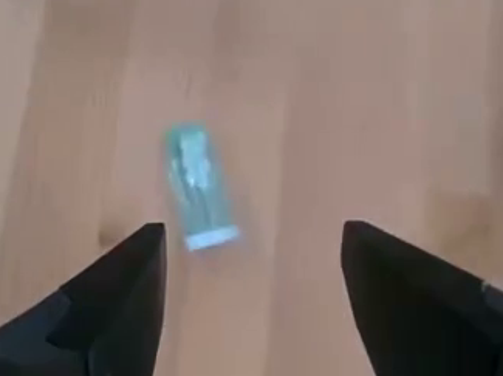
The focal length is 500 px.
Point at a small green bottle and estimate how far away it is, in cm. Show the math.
Pixel: (195, 177)
Endpoints: (180, 124), (214, 245)
Span in pixels = sqrt((214 - 180)^2 + (245 - 124)^2) = 126 px
Actual span: about 6.9 cm
Distance = focal length * actual span / span in pixels = 500 * 6.9 / 126 = 27.4 cm
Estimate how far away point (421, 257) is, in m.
0.084
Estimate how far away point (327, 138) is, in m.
0.299
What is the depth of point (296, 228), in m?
0.285
